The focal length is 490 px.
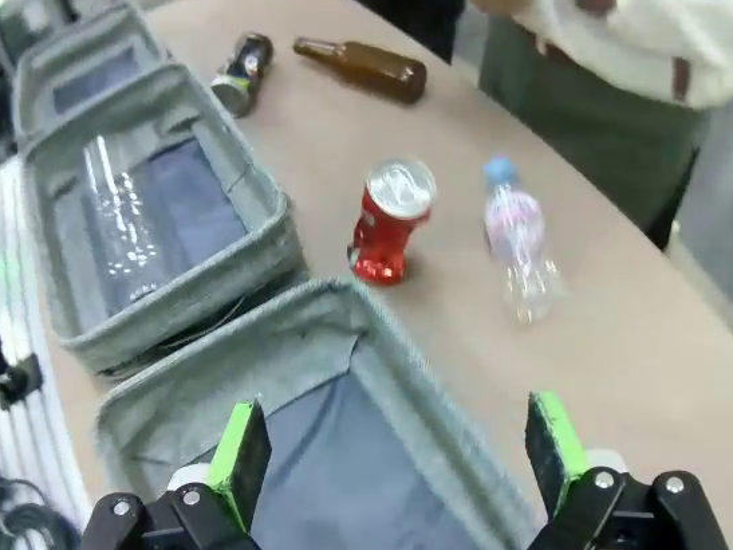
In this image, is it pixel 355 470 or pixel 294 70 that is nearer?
pixel 355 470

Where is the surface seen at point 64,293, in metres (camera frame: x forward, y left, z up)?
(0.391, 0.278, -0.016)

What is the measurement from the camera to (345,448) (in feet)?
1.152

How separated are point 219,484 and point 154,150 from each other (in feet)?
1.694

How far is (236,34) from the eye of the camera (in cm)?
71.4

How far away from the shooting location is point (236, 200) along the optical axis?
1.564 feet

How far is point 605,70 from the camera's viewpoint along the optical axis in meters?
0.432

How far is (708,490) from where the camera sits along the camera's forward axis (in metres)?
0.317

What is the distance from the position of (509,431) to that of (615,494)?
0.961ft

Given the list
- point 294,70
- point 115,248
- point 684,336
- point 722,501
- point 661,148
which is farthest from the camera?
point 294,70

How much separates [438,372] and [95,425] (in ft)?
0.872

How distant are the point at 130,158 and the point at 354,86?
0.978 ft

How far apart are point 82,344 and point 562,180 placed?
49.7 centimetres

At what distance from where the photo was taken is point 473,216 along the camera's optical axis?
48.3 cm

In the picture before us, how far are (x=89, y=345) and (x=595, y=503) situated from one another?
351mm

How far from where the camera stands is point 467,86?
0.607 meters

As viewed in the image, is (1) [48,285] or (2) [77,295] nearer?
(1) [48,285]

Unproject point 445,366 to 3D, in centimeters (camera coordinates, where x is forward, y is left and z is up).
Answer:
(39.4, -6.5, -7.6)

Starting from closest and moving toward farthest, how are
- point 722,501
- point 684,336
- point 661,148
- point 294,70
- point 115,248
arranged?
point 722,501
point 684,336
point 115,248
point 661,148
point 294,70

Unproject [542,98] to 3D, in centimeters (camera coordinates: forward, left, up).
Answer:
(56.6, -22.2, 22.5)

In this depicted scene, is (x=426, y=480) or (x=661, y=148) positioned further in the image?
(x=661, y=148)

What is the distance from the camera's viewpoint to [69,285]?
0.422 meters

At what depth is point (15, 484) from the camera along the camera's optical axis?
449mm
